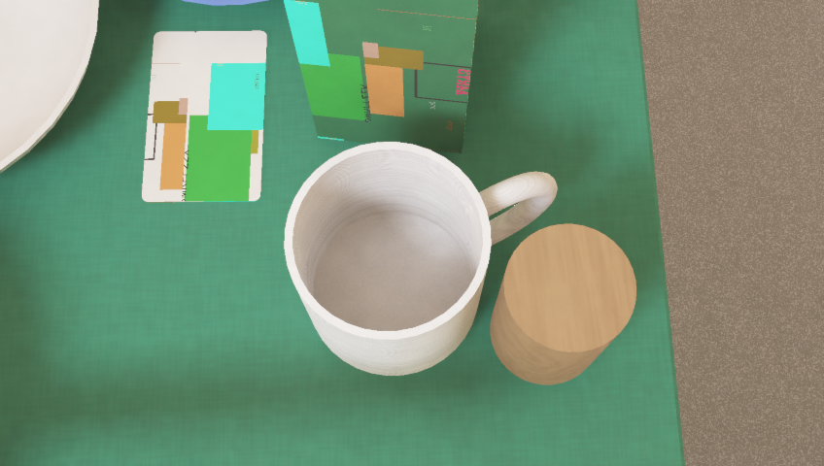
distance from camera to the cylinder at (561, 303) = 0.367 m
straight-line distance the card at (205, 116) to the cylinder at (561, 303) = 0.200 m
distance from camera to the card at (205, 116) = 0.472 m
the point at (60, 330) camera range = 0.443 m
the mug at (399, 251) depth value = 0.449 m
